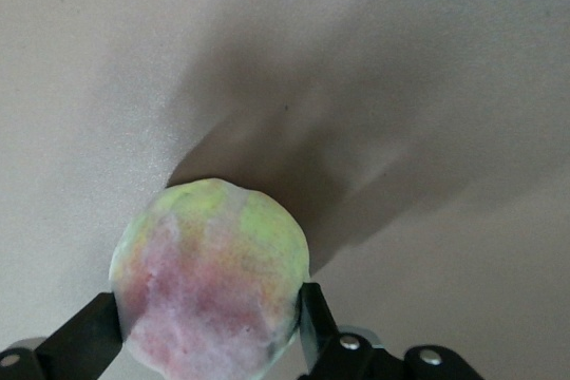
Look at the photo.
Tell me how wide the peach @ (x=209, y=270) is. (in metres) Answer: Roughly 0.070 m.
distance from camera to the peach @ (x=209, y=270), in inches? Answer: 5.1 in or so.
